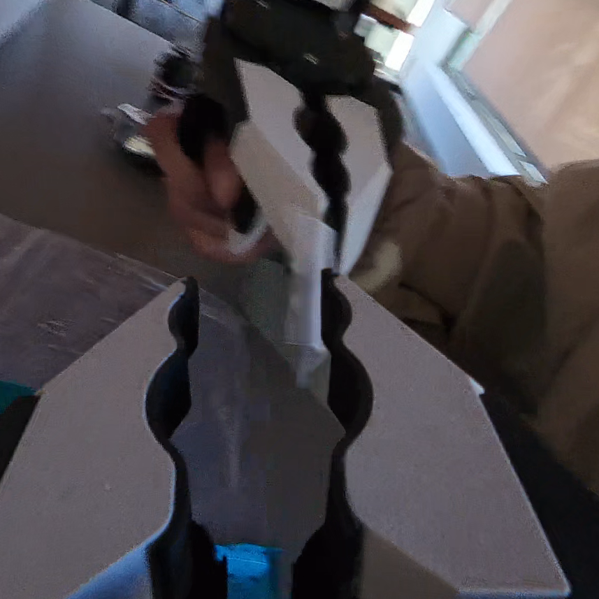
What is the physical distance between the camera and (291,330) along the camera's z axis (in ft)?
0.55

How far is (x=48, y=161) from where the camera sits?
369mm

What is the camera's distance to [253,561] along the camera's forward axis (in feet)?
0.71

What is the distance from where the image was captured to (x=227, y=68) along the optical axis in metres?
0.22

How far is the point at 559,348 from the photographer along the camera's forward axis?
0.43m

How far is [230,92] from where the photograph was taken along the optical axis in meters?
0.21

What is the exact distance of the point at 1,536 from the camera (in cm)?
6.6

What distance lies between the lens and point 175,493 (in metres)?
0.07

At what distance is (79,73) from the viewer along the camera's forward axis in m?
0.50
